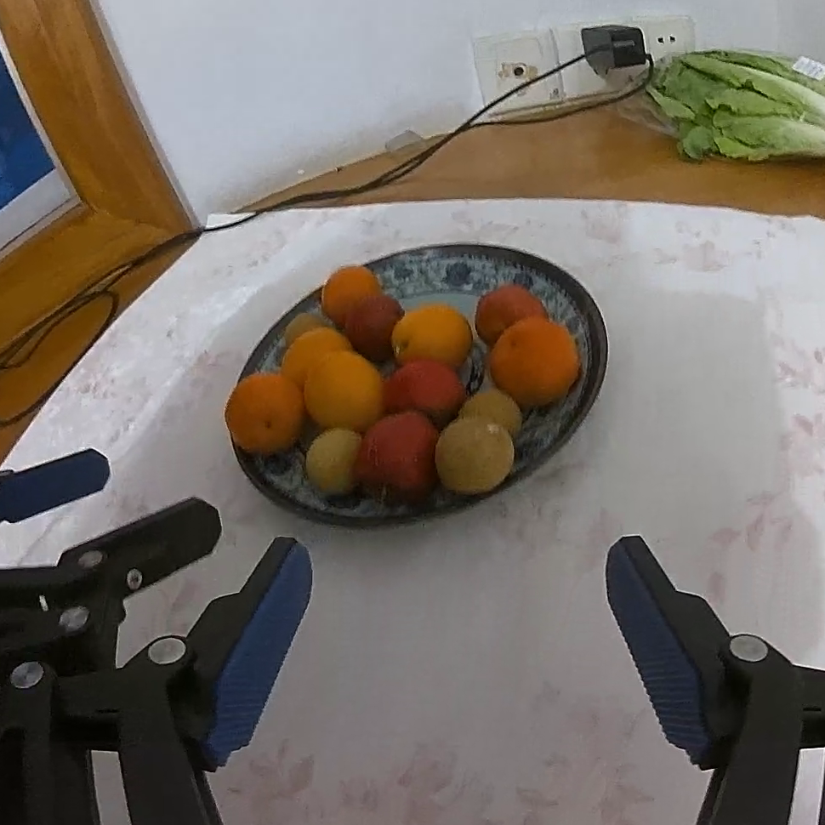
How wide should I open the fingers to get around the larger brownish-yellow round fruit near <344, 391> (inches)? Approximately 1.3 in
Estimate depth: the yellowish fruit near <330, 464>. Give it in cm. Approximately 19.2 cm
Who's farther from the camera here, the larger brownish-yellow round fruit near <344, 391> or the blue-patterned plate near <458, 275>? The blue-patterned plate
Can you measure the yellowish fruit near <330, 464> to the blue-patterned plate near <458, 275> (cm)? Approximately 14.0 cm
